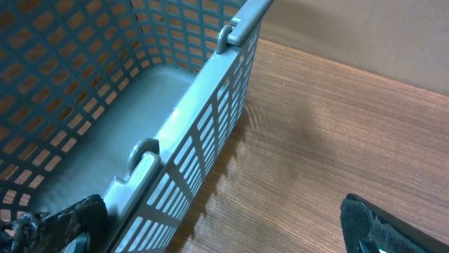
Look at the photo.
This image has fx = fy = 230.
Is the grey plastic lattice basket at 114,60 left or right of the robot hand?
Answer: Left.
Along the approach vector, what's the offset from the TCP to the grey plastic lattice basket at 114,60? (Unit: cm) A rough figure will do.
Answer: About 35 centimetres.
